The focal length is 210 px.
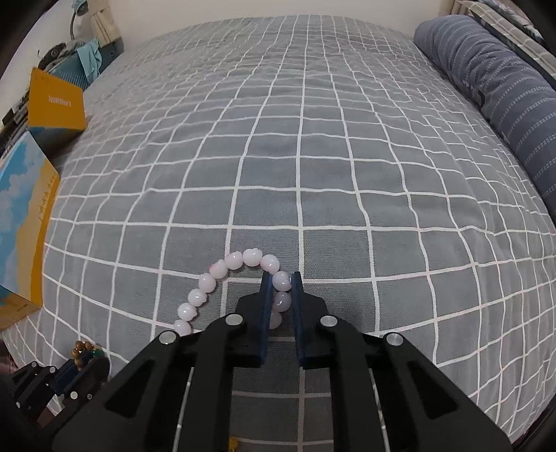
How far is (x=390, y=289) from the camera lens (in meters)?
0.128

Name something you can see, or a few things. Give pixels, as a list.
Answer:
- pink bead bracelet [218, 269]

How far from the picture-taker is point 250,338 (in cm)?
6.7

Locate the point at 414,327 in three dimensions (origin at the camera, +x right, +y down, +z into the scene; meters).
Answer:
(0.089, 0.069, 0.114)

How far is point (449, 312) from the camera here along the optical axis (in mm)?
115

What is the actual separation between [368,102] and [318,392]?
344 millimetres

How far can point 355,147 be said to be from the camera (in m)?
0.195

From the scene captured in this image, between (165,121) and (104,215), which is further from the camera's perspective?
(165,121)

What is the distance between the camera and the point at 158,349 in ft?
0.172

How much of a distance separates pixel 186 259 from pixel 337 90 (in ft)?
1.029

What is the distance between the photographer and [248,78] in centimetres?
30.9

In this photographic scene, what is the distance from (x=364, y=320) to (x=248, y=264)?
0.270 feet

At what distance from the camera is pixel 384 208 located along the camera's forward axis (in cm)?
15.9

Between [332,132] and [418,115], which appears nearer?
[332,132]

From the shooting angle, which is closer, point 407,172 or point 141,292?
point 141,292

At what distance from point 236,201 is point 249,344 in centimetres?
11.6

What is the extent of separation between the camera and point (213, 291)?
12.9 cm

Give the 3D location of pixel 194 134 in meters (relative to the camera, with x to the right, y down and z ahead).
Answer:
(-0.102, -0.105, 0.212)
